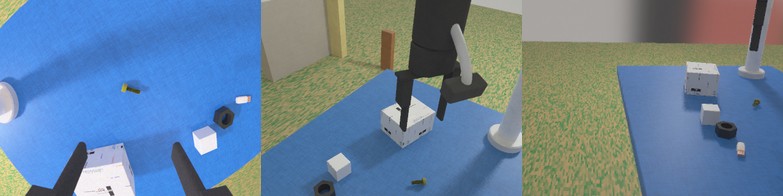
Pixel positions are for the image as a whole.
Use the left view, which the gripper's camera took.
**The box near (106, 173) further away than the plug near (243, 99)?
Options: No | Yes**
No

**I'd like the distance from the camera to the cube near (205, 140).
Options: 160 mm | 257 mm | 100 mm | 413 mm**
257 mm

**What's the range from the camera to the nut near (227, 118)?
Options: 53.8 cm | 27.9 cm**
27.9 cm

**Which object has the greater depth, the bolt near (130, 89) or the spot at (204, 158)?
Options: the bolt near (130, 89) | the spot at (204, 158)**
the spot at (204, 158)

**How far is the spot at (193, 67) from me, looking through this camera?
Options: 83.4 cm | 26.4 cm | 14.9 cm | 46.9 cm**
26.4 cm

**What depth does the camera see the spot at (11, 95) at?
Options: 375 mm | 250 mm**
250 mm

